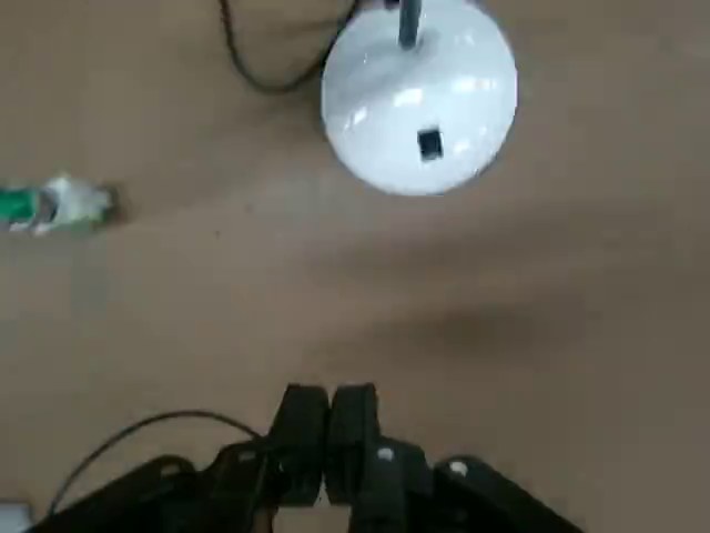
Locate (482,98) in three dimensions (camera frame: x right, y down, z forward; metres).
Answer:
(0.085, -0.119, 0.295)

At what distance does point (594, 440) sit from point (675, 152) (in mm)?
228

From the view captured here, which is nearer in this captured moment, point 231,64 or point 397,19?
point 397,19

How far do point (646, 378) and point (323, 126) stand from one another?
1.038ft

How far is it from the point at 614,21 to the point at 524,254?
6.66 inches

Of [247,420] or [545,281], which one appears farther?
[247,420]

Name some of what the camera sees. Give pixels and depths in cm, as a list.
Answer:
- green button (16, 204): 27.3 cm
- switch (428, 143): 29.4 cm

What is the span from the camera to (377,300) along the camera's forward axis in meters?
0.342

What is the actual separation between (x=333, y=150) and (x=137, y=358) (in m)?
0.246

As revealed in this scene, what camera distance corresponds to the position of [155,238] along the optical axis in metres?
0.351

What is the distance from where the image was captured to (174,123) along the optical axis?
33.2 centimetres

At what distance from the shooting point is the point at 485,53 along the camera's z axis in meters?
0.291

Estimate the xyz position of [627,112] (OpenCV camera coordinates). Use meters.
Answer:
(0.190, -0.112, 0.300)

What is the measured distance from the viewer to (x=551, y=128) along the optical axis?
0.307 meters

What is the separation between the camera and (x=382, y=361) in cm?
35.1

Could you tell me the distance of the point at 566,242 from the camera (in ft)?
1.050

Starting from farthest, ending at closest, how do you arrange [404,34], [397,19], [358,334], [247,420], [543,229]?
[247,420] → [358,334] → [543,229] → [397,19] → [404,34]

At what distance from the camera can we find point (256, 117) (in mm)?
325
